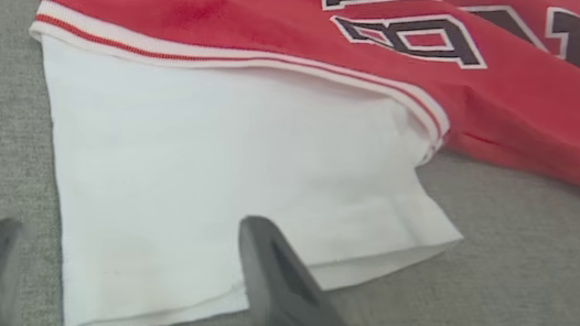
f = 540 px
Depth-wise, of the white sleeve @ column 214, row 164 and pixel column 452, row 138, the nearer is the white sleeve @ column 214, row 164.
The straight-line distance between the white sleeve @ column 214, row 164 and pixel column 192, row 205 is 19 millimeters.
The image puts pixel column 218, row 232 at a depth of 161 millimeters.
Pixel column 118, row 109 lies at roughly 183 millimeters from the camera.
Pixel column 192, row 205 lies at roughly 164 millimeters from the camera.
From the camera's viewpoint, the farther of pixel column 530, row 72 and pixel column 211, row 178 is pixel column 530, row 72.
